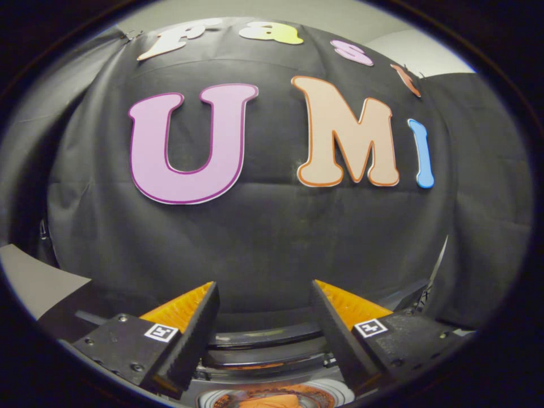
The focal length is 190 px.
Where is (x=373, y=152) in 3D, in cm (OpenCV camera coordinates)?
(28.6, -16.8, 45.1)

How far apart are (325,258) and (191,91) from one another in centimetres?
59.6

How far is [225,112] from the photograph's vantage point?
362 millimetres

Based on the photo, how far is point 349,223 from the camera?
0.458 meters

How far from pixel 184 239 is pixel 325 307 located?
360 mm

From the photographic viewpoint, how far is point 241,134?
0.375 meters

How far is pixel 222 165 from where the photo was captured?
375 millimetres

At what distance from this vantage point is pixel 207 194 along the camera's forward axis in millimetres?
374

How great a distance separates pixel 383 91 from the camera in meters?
0.454

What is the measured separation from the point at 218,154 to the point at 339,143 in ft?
0.954

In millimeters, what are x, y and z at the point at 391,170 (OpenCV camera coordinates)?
(359, -120, 470)

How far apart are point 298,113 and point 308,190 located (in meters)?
0.222

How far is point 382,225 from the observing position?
0.485 metres

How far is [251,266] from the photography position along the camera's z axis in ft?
1.346

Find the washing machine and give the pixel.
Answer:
(268,354)
